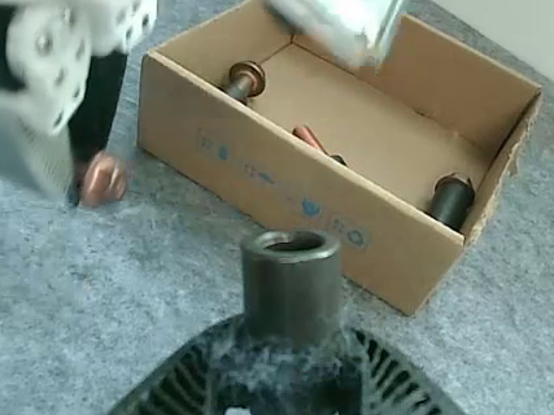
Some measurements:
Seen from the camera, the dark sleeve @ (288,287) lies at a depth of 10.0 centimeters.
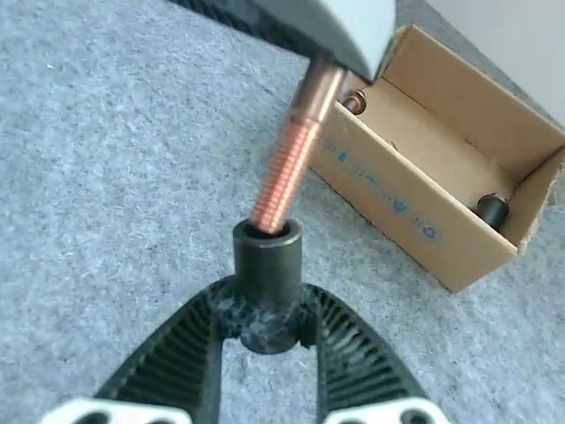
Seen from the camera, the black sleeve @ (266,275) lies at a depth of 9.8 centimeters.
